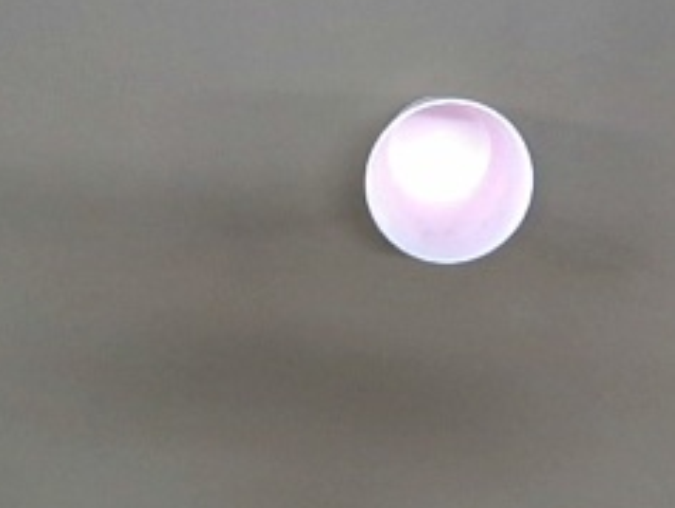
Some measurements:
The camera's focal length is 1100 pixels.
> Would a ruler show the pink cup as wider than 0.1 m? Yes or no?
no
> How far does the camera sit from the pink cup? Use meters.
0.580
